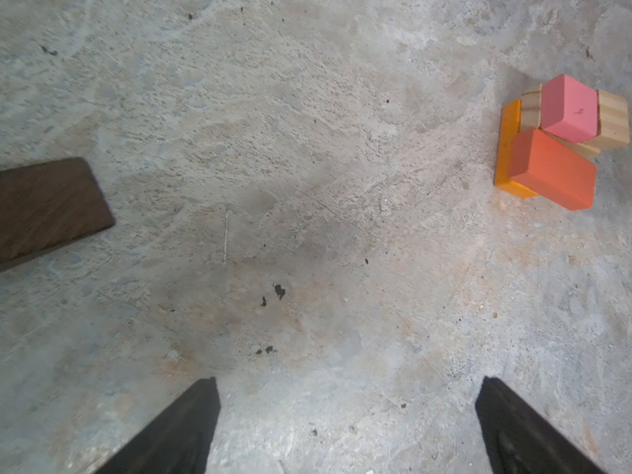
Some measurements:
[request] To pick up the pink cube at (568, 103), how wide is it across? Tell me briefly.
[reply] Maybe 35mm.
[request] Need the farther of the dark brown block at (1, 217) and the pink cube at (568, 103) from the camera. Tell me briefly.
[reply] The pink cube sits farther back.
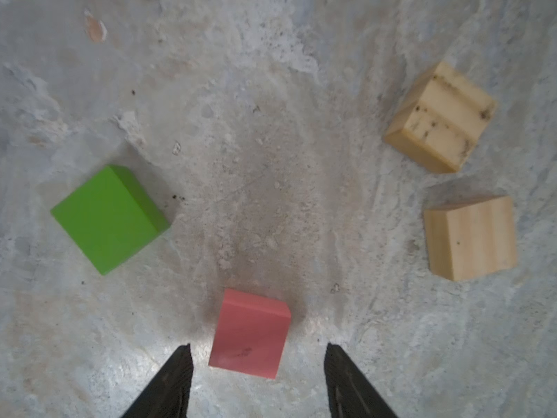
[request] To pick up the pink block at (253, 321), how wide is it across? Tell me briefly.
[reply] Maybe 30mm.
